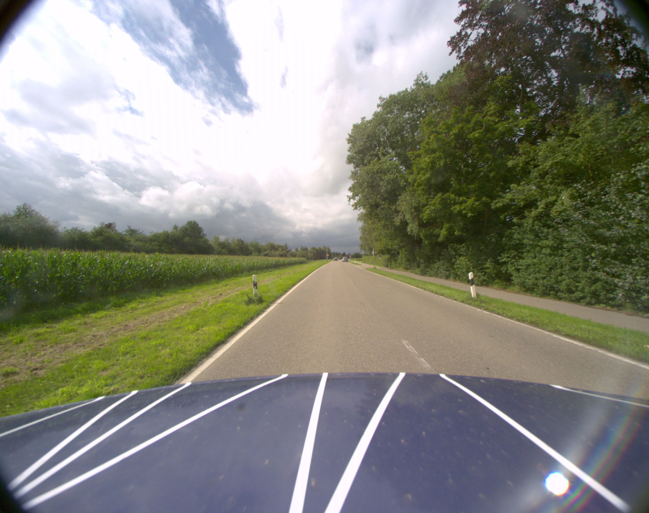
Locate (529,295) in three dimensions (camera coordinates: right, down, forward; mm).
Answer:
(10184, 1804, 11366)

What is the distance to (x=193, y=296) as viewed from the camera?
1030 cm

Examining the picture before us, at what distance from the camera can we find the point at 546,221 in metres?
10.7

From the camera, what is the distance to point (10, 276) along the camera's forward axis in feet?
20.7

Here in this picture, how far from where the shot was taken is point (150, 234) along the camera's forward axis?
2694 inches

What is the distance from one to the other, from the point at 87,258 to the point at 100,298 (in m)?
1.58

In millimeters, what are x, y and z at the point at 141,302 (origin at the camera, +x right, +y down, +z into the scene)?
(-7145, 1699, 8855)

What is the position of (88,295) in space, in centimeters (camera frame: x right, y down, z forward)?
(-880, 134, 845)

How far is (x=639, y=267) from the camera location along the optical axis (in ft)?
22.3

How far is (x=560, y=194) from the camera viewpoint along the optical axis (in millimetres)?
9318

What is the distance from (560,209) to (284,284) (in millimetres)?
12883

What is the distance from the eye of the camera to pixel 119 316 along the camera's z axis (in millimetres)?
7081

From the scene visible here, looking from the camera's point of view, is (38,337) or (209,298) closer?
(38,337)

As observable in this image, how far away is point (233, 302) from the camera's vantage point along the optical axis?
8912 mm

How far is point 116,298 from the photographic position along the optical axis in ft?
29.9

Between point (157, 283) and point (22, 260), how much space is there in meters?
5.22

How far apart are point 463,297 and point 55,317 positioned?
13823mm

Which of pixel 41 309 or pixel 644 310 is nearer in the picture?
pixel 41 309

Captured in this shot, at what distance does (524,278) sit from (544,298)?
1.33 metres

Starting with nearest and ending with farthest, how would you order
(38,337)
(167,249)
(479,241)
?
(38,337) < (479,241) < (167,249)

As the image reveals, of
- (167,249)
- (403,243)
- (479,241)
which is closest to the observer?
(479,241)

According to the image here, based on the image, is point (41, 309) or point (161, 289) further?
point (161, 289)

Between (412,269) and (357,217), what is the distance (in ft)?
146
